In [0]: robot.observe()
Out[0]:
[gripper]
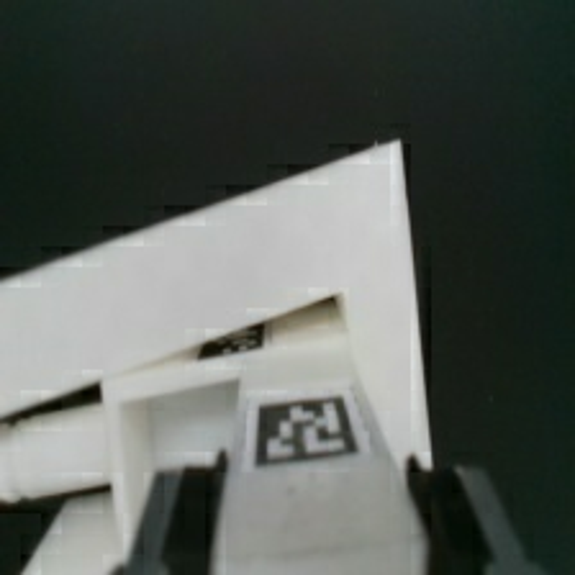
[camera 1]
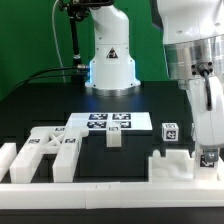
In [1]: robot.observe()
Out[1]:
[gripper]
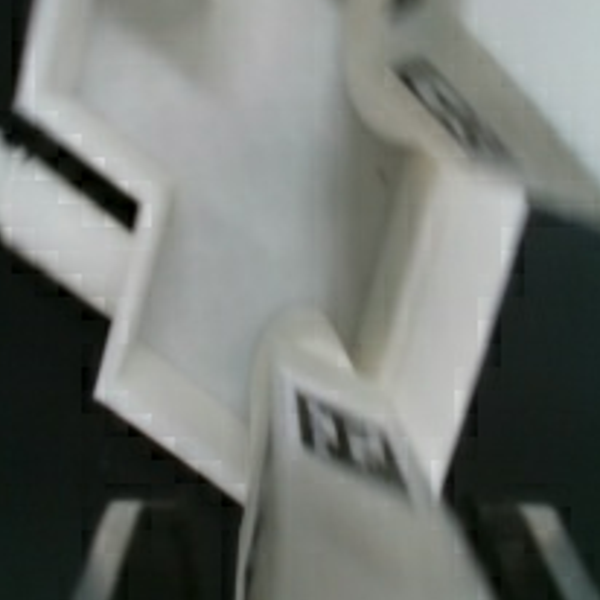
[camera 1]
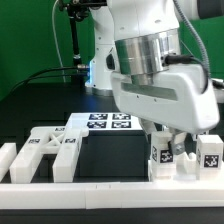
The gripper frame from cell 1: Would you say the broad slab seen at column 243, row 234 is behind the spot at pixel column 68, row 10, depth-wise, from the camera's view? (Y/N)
Y

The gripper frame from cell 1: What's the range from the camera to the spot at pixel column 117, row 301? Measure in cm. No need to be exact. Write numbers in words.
thirteen centimetres

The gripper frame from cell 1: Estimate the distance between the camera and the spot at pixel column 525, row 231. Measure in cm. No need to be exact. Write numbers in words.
sixteen centimetres

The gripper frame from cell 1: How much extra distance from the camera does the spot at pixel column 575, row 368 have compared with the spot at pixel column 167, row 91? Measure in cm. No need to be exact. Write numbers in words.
three centimetres

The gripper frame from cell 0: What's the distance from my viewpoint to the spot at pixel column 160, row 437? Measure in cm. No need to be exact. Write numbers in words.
fourteen centimetres

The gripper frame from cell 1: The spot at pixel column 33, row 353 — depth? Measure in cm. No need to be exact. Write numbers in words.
fourteen centimetres

